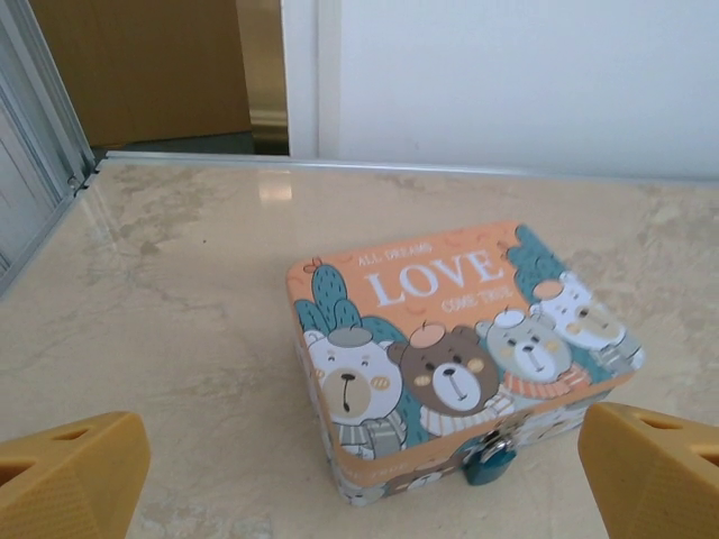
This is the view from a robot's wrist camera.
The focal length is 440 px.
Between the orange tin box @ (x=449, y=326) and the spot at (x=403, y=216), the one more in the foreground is the orange tin box @ (x=449, y=326).
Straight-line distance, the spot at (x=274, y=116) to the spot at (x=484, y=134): 26.5 cm.
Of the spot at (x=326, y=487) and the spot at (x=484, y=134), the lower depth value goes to the spot at (x=326, y=487).
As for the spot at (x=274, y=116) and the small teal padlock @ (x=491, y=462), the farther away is the spot at (x=274, y=116).
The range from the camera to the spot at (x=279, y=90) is 52.0 cm.
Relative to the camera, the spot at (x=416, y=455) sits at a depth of 20.7 cm.
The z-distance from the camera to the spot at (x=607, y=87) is 50.5 cm.
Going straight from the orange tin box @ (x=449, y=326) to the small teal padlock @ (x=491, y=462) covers 7.7 cm.
